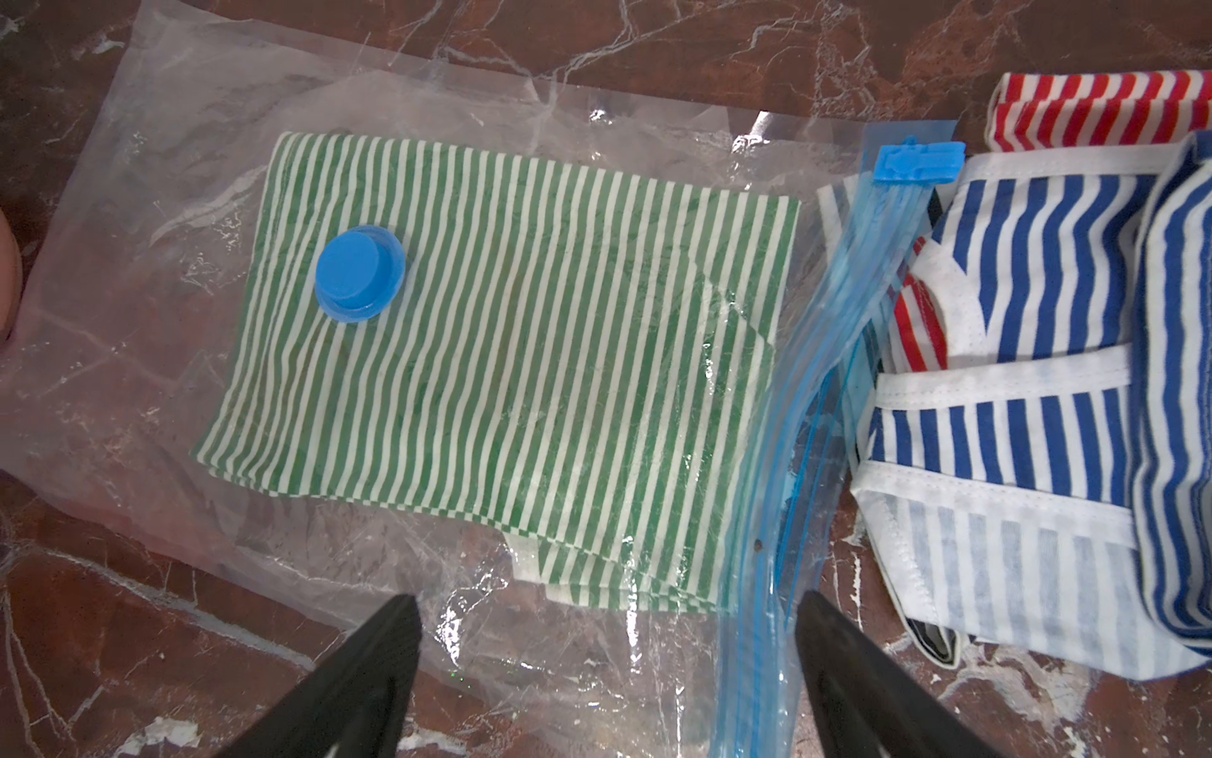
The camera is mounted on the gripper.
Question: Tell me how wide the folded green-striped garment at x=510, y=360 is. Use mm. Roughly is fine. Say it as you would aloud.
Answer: one hundred eighty-nine millimetres

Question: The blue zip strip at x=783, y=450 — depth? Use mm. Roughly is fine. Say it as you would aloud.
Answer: one hundred ninety-nine millimetres

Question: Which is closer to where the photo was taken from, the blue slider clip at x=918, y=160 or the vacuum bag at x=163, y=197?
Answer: the blue slider clip

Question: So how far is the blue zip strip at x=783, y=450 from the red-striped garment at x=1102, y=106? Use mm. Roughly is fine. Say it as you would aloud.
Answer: one hundred eighty-seven millimetres

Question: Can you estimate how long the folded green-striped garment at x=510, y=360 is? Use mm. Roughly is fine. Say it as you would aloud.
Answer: two hundred ninety-three millimetres

